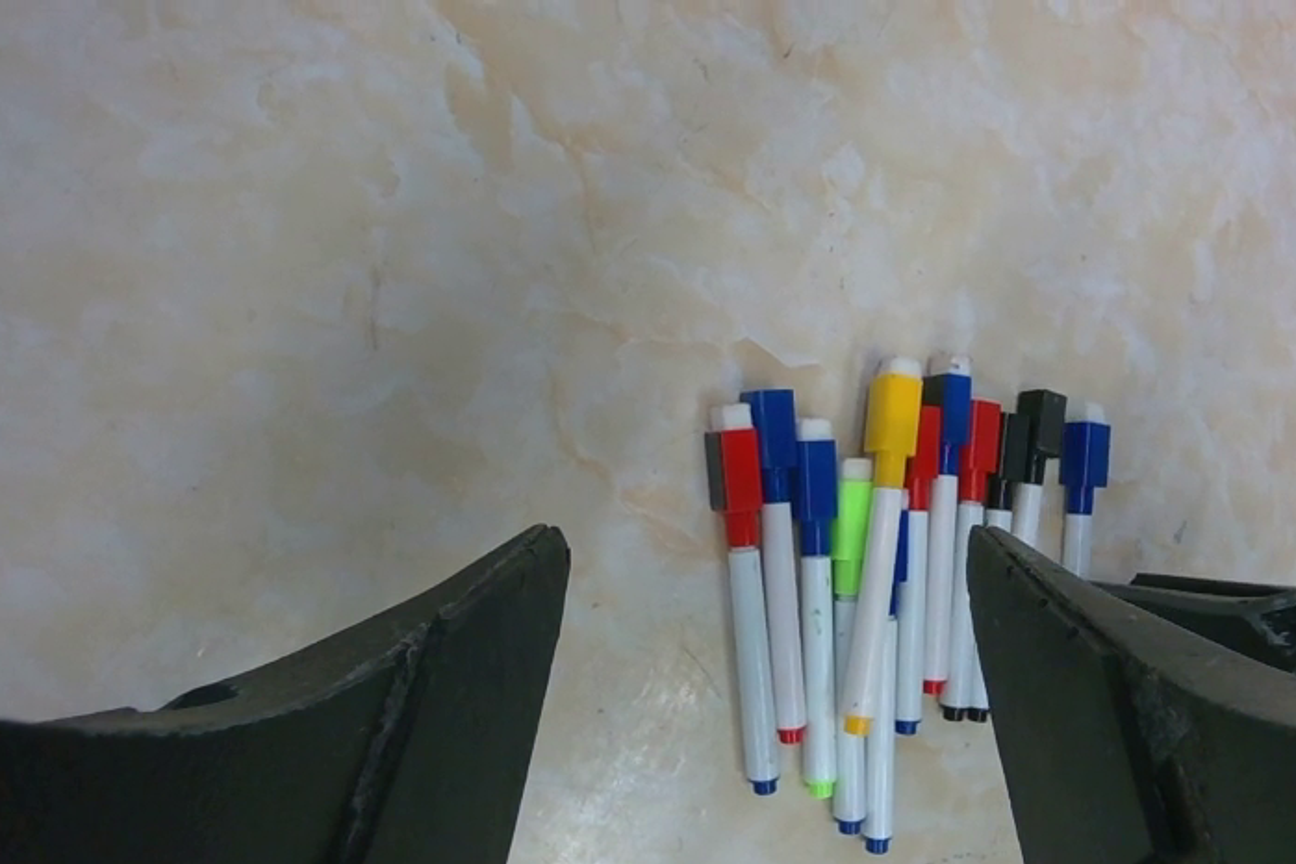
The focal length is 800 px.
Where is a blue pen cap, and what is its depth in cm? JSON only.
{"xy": [813, 495], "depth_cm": 23.5}
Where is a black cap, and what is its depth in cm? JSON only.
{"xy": [1042, 406], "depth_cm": 27.5}
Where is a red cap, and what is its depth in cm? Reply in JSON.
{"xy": [922, 471], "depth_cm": 25.4}
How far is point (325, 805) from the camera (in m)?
0.069
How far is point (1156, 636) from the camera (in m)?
0.095
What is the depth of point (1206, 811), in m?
0.070
